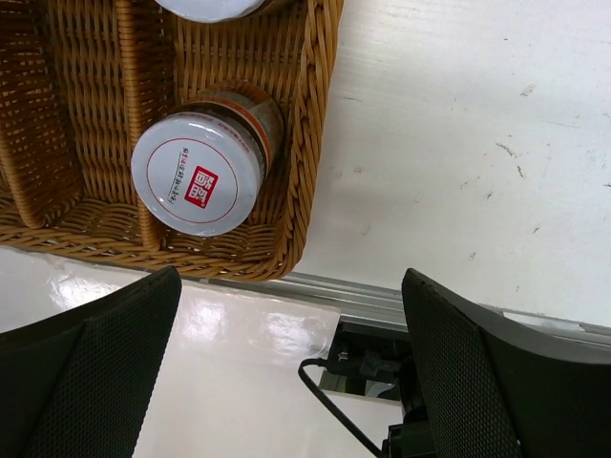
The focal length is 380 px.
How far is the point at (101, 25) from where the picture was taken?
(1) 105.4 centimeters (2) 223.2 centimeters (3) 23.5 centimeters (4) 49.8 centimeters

3

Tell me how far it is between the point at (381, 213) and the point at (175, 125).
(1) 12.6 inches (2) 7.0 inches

2

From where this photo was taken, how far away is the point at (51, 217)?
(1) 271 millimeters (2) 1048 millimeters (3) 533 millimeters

1

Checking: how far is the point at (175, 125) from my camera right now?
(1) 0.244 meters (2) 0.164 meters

2

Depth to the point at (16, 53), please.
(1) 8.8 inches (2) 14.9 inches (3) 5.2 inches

1

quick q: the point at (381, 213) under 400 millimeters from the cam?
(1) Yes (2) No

1

